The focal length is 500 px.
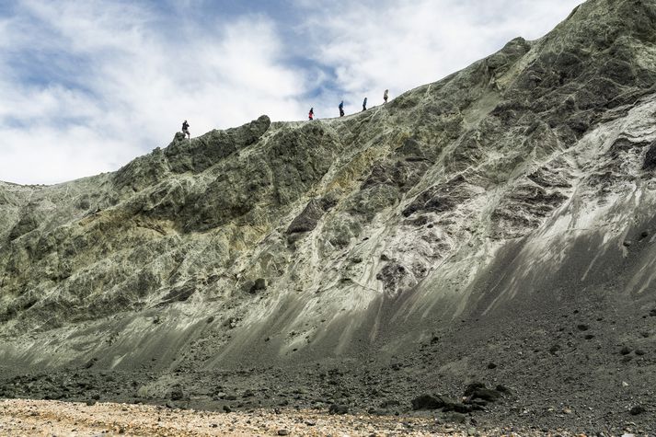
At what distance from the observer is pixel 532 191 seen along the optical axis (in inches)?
1331

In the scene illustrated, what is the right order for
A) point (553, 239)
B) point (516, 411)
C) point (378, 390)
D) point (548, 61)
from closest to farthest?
point (516, 411) → point (378, 390) → point (553, 239) → point (548, 61)

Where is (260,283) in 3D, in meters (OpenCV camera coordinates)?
(-5.08, 4.94, 37.69)

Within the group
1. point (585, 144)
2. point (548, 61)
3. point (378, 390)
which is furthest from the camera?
point (548, 61)

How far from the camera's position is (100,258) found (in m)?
48.1

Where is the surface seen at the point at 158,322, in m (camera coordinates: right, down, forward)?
(-12.69, 7.79, 37.38)

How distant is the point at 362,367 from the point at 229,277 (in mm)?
19057

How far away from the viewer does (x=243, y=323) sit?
1342 inches

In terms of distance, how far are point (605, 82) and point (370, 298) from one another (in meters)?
25.2

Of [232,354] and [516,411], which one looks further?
[232,354]

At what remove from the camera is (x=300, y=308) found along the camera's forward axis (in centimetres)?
3331

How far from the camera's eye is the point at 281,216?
4641cm

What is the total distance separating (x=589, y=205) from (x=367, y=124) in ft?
87.1

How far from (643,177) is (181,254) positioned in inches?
1415

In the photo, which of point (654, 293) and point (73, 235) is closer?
point (654, 293)

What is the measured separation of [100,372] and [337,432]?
81.2 ft

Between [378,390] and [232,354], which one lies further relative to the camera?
[232,354]

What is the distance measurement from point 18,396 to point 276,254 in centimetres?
1963

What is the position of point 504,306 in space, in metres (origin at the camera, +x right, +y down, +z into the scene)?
(8.94, 4.47, 25.23)

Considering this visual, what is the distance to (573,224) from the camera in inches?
1150

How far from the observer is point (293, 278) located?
37375mm

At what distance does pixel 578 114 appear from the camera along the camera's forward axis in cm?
3784

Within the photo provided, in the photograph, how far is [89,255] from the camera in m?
48.8
